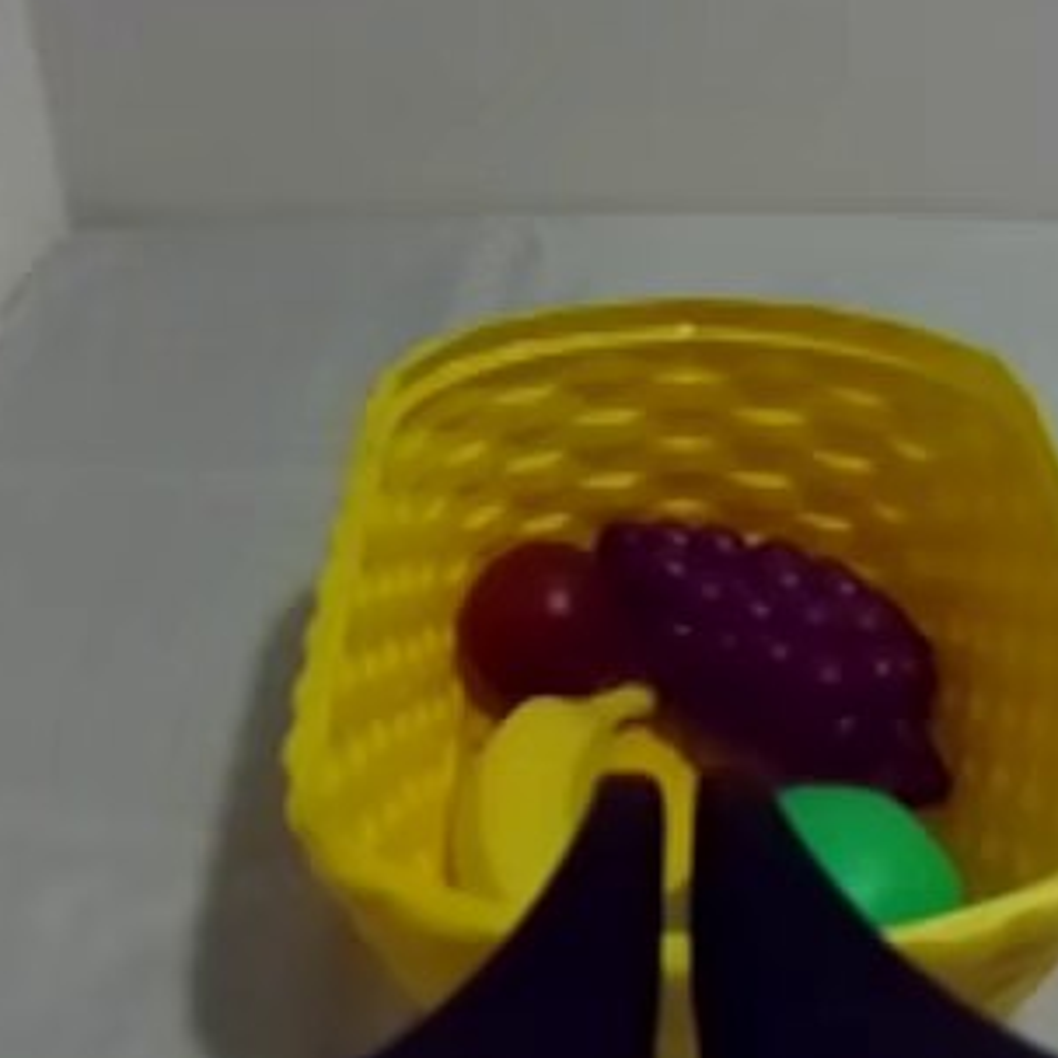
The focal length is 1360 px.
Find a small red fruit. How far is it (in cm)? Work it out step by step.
Location: (532, 612)
Edge pixels: (456, 649), (607, 603)
Size in pixels = sqrt((607 - 456)^2 + (649 - 603)^2) = 158 px
Physical size: about 4.6 cm
Distance from the camera = focal length * physical size / size in pixels = 1360 * 4.6 / 158 = 39.6 cm
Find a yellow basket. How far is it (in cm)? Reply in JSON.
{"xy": [679, 343], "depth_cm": 40.5}
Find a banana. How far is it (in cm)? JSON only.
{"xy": [535, 776], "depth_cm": 35.3}
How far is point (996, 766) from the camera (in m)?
0.343
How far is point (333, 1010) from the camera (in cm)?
33.3
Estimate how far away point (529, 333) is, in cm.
39.9
